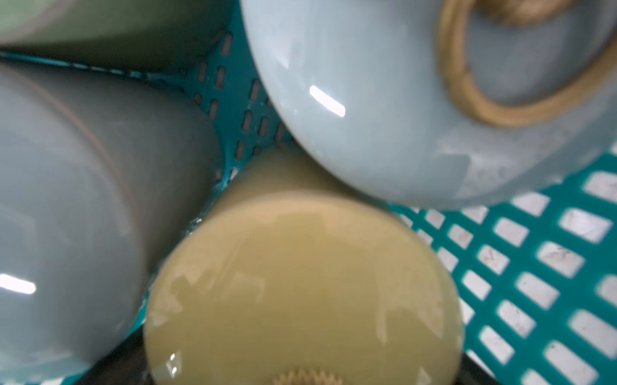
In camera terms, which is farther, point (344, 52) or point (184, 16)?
point (184, 16)

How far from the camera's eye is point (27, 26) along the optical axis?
4.2 cm

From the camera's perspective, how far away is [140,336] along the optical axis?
76mm

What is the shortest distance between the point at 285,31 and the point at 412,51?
0.066 ft

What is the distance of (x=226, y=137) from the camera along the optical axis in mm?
127

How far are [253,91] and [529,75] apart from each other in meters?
0.11

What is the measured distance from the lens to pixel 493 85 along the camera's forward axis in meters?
0.04

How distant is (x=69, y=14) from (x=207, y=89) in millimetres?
77

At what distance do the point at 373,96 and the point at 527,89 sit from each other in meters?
0.02

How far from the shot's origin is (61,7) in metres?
0.04

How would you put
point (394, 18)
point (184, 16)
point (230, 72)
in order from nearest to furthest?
point (394, 18) → point (184, 16) → point (230, 72)

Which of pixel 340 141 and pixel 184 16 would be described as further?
pixel 184 16

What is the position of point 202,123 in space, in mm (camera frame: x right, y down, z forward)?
(-49, -30, 109)

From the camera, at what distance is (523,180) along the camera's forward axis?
0.160 ft

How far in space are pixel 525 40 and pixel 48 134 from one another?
0.08m

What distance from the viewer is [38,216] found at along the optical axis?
0.04 m

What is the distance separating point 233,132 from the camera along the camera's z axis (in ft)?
0.42

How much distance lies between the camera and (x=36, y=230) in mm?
44

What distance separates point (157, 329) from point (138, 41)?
72 millimetres

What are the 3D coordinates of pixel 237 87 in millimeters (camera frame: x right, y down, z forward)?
(-36, -49, 120)

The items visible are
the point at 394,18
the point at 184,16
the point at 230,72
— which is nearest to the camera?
the point at 394,18

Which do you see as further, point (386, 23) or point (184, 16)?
point (184, 16)

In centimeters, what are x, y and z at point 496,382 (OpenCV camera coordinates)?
(4.6, 4.4, 6.7)
